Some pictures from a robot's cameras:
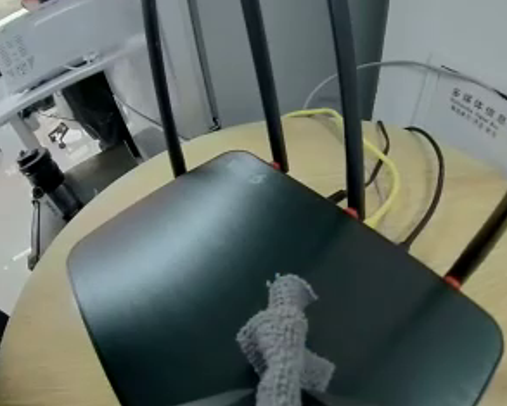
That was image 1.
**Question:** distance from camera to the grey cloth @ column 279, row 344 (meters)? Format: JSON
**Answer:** {"answer_m": 0.091}

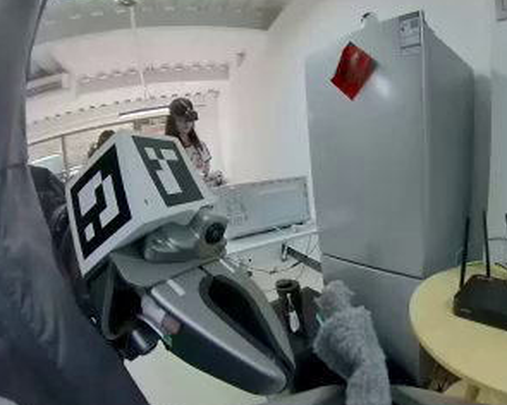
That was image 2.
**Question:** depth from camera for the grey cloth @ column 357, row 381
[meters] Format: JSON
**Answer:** {"answer_m": 0.075}

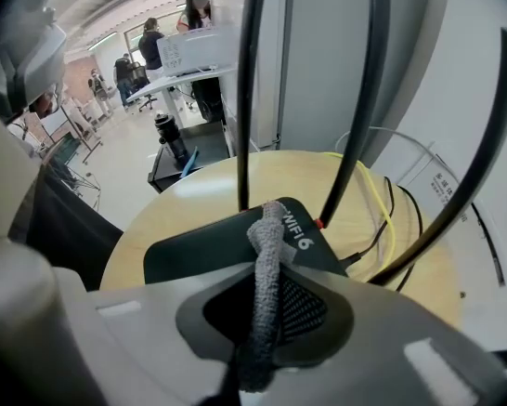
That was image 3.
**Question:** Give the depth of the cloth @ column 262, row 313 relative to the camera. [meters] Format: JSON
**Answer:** {"answer_m": 0.082}

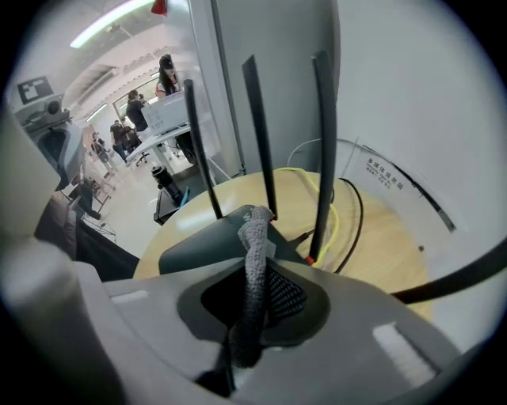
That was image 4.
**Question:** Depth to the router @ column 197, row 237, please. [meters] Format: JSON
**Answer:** {"answer_m": 0.161}

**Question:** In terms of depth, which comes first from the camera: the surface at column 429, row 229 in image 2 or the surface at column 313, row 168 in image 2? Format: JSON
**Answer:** {"answer": "surface at column 429, row 229 in image 2"}

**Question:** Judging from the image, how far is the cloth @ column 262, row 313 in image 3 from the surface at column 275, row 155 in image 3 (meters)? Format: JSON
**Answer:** {"answer_m": 0.236}

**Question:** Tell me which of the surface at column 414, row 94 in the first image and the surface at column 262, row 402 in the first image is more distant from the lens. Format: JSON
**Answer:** {"answer": "surface at column 414, row 94 in the first image"}

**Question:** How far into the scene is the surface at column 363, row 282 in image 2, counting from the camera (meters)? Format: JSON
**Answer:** {"answer_m": 0.910}

